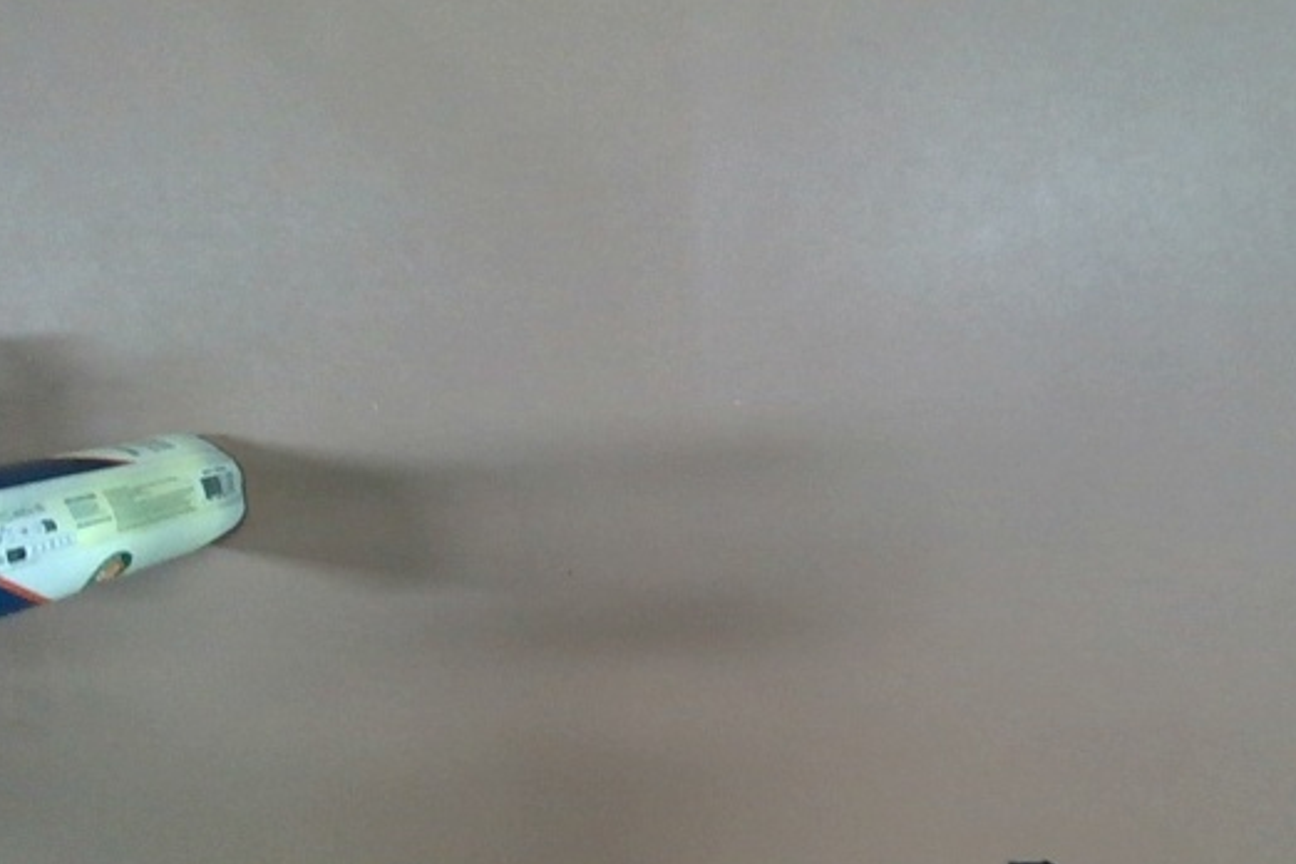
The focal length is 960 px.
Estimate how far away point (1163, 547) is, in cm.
58.3
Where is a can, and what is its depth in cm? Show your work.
Position in the image: (83, 517)
Endpoints: (96, 451), (121, 577)
Apparent size = sqrt((121 - 96)**2 + (577 - 451)**2) = 128 px
Physical size ~ 7.1 cm
Depth = focal length * physical size / apparent size = 960 * 7.1 / 128 = 53.2 cm
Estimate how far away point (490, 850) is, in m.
0.665
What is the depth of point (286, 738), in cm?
65.8
